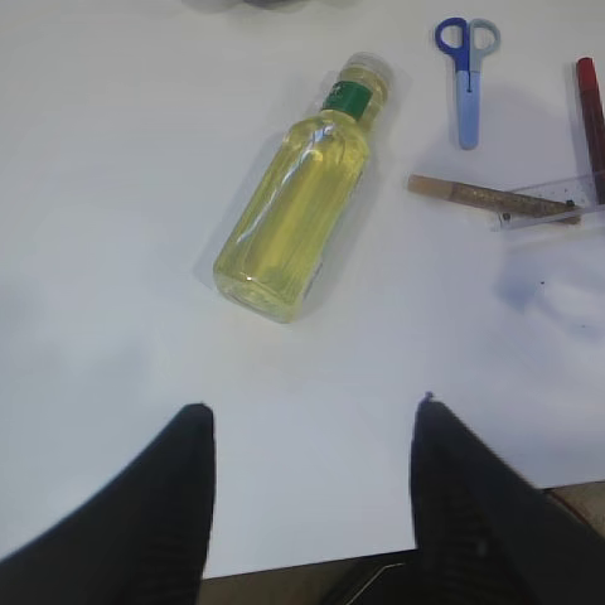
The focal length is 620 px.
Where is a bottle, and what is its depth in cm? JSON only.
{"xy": [270, 259], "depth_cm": 38.8}
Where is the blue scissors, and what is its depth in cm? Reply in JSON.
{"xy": [466, 56], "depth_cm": 50.8}
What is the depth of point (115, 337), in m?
0.426
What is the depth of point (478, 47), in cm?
51.8
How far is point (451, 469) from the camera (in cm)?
9.2
